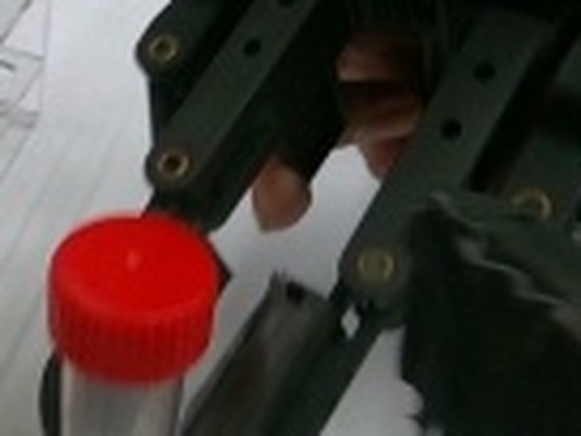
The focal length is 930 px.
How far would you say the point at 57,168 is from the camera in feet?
1.116

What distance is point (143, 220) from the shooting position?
121 millimetres

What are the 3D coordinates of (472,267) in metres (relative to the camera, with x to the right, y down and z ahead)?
(0.016, 0.004, 0.090)

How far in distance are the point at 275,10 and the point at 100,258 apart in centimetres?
6.9

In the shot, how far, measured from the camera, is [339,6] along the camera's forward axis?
17.3 centimetres

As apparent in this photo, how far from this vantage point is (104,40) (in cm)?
41.1

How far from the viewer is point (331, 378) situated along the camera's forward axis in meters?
0.143

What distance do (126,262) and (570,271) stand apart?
0.168 ft

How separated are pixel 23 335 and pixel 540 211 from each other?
183 mm

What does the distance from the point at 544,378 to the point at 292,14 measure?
99 mm

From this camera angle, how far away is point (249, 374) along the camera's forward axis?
0.136 metres

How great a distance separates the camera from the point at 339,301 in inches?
5.52

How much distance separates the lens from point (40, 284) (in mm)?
297

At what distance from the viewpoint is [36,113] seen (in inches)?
14.09

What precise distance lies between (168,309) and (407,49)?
9.4 centimetres

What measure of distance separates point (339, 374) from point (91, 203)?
20.6 centimetres

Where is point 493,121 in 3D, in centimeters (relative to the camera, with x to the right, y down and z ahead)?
(2.9, -1.4, 14.7)

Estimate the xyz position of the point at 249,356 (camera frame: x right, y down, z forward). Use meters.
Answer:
(-0.006, 0.020, 0.136)
